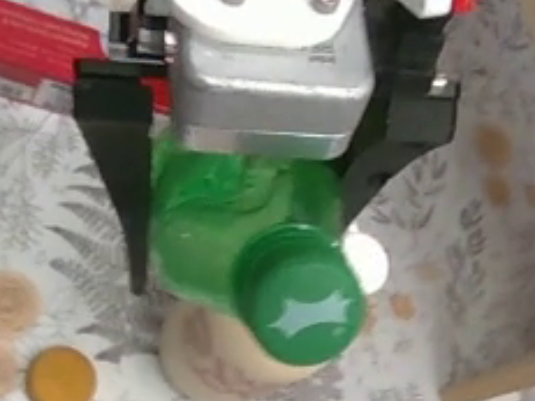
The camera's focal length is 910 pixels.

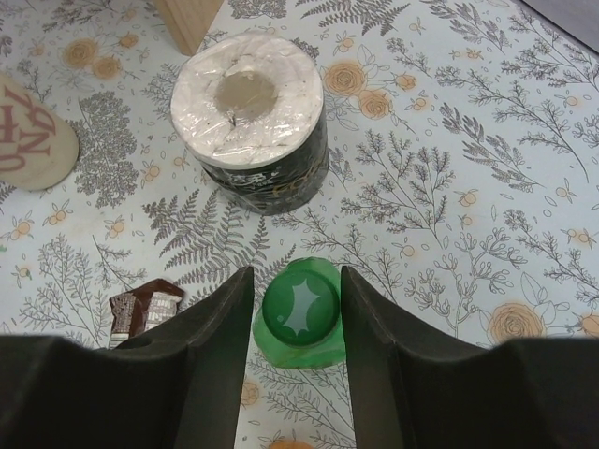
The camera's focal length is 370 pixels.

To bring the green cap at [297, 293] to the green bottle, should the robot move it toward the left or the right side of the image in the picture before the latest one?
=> Left
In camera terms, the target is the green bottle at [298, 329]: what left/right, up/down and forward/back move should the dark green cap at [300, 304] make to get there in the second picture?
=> 0.001 meters to the left / 0.009 meters down / 0.001 meters back
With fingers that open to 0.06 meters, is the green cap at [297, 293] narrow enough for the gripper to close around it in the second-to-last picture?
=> Yes
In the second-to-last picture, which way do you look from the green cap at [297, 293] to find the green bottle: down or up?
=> Up
